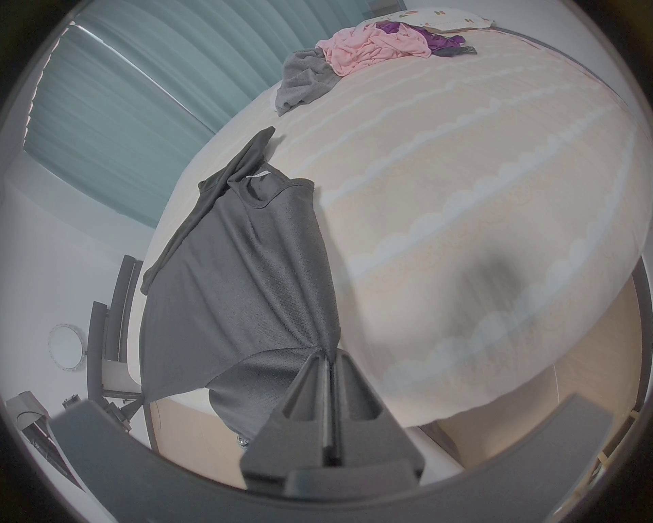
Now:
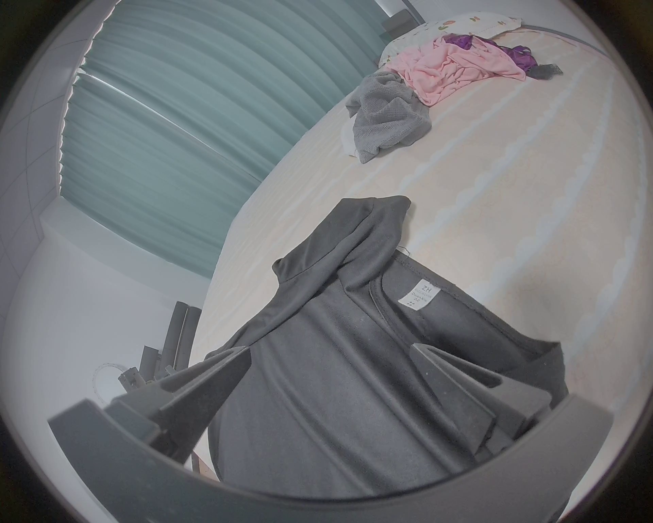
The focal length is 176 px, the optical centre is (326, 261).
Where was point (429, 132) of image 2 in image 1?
[324, 95]
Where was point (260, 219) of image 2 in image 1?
[204, 163]
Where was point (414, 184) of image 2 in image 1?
[292, 126]
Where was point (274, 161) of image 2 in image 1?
[231, 114]
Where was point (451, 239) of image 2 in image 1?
[291, 151]
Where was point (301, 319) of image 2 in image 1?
[207, 214]
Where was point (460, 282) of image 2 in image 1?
[283, 171]
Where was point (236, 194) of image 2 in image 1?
[191, 145]
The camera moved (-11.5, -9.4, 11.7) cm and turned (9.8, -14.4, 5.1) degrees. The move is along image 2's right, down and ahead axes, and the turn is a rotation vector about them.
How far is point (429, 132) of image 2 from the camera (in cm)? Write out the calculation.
In image 1: (324, 95)
Lens distortion: too large to triangulate
Estimated depth: about 20.8 cm
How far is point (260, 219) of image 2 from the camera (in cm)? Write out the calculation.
In image 1: (204, 163)
Lens distortion: too large to triangulate
Estimated depth: about 62.3 cm
